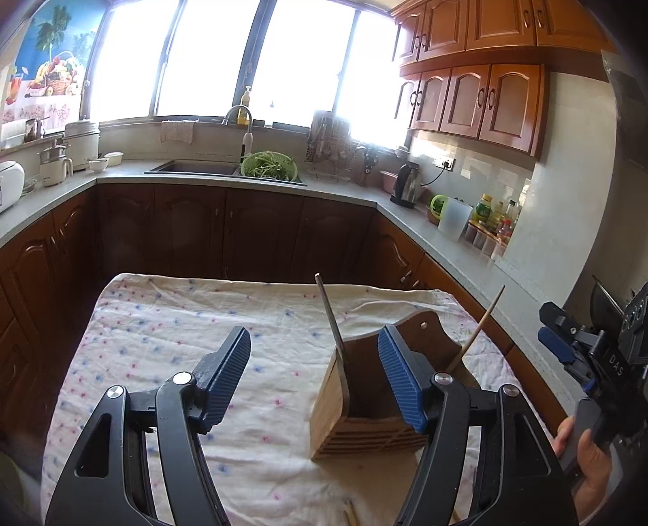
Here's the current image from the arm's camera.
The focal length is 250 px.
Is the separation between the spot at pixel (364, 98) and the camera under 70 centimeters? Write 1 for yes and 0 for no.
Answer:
0
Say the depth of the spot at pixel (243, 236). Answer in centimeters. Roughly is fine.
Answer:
That's 115 centimeters.
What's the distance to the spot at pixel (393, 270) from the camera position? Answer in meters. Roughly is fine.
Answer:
It's roughly 1.00 meters from the lens.
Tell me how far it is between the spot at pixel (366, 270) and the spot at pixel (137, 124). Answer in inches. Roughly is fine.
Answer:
Around 68 inches, point to point.
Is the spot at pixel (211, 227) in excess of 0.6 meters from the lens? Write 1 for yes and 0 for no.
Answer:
1
